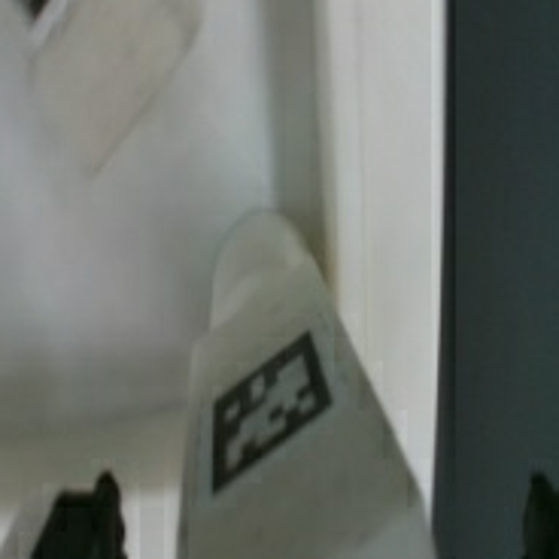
- range offset the point at (x=25, y=238) behind the point at (x=235, y=527): 6.7 centimetres
- the point at (x=259, y=217) camera depth: 14.1 centimetres
- camera depth of the point at (x=208, y=120): 13.6 centimetres
- farther from camera (the point at (x=405, y=296) vs the point at (x=457, y=132)): the point at (x=457, y=132)
- camera range to the point at (x=214, y=530): 7.5 centimetres
- real distance the point at (x=235, y=527) to the point at (x=208, y=120): 7.9 centimetres
- the point at (x=259, y=217) to the point at (x=25, y=238) dist: 6.7 centimetres
